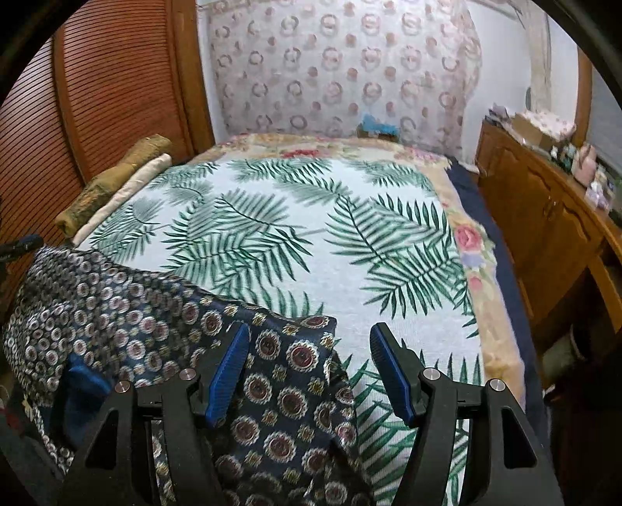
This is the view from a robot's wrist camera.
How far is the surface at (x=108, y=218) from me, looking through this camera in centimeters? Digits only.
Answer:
31.9
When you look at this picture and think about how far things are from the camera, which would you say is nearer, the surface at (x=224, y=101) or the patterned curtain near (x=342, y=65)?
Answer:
patterned curtain near (x=342, y=65)
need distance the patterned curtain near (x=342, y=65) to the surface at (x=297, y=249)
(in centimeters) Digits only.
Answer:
194.8
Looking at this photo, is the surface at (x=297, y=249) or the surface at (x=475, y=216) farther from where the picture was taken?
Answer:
surface at (x=475, y=216)
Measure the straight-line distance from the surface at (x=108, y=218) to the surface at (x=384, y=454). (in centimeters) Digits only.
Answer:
50.3
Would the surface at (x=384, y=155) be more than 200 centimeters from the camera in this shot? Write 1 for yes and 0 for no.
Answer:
0
